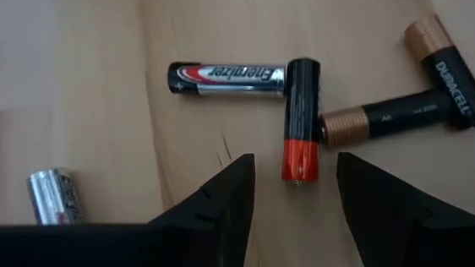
- What is the full left/right, up/down, forward/back move of the jaws toward the red-tipped battery seen at 301,121, in mm? No need to be exact.
- Go 1 mm right, 18 mm up and 3 mm forward.
